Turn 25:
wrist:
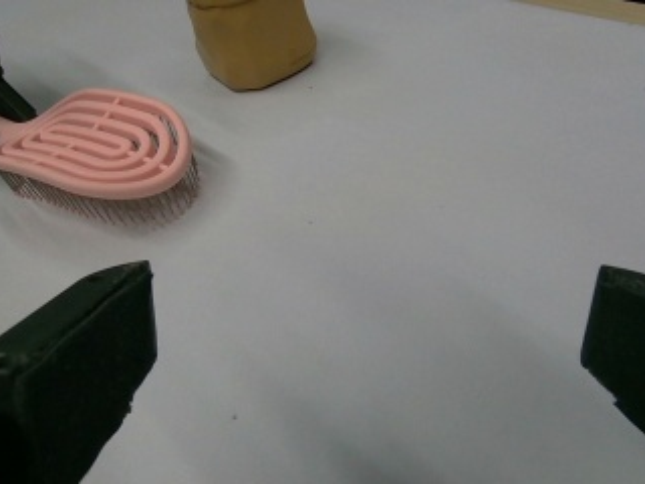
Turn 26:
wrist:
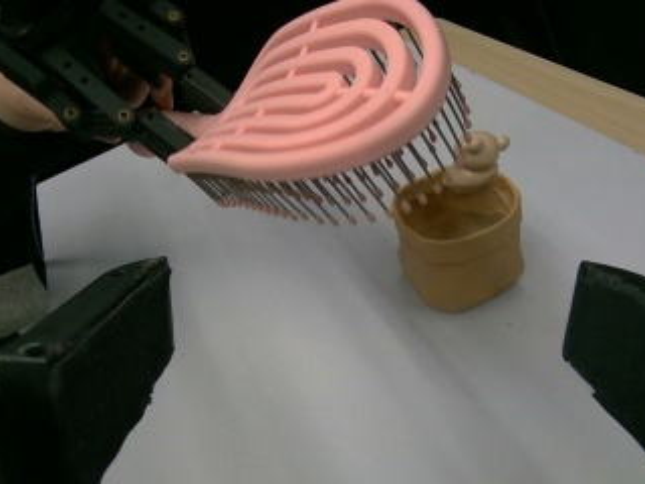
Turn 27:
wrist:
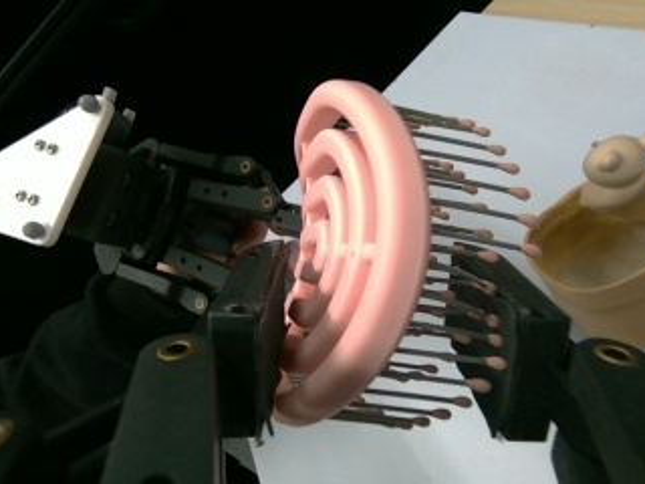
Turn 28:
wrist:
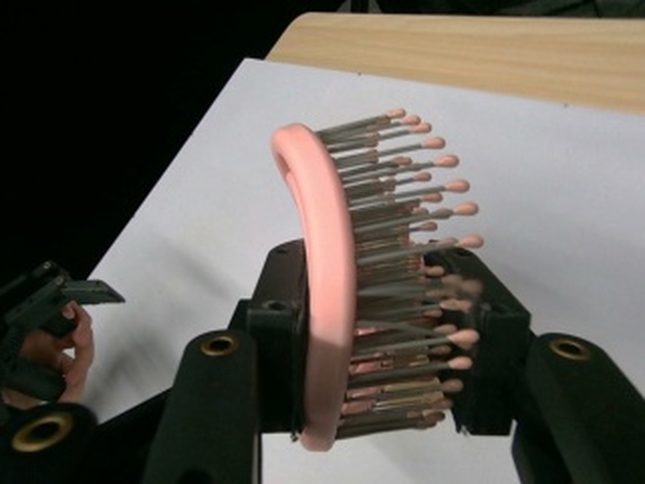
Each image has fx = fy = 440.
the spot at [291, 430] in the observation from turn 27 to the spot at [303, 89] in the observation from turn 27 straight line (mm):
969
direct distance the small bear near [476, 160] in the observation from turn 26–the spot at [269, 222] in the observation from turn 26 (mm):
205
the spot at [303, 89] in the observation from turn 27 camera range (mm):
1165
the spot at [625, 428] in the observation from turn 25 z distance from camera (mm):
140
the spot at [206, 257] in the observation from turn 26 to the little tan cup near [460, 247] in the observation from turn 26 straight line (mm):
236
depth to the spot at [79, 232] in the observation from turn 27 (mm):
193
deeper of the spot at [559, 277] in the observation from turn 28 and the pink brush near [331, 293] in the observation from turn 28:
spot at [559, 277] in the observation from turn 28
